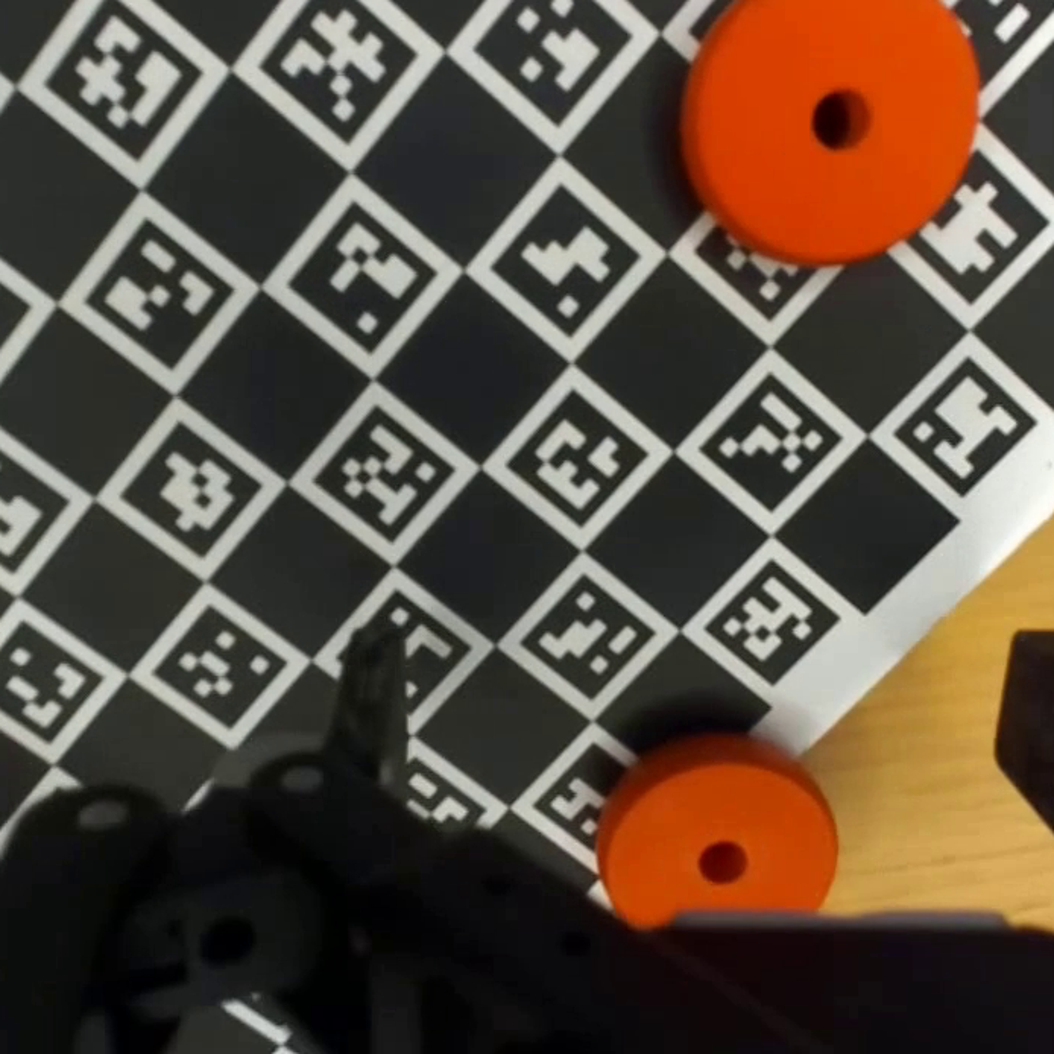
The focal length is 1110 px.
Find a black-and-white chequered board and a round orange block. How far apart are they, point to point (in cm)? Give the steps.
Black-and-white chequered board: at (152, 319), depth ≈ 15.5 cm
Round orange block: at (834, 76), depth ≈ 13.8 cm
Offset across the image ≈ 9.4 cm
Depth offset = 15.5 - 13.8 = 1.7 cm
Distance = √(offset across the image² + depth offset²) = √(9.4² + 1.7²) = 9.6 cm
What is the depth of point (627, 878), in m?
0.171
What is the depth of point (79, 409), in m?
0.159
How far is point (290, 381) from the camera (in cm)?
15.8
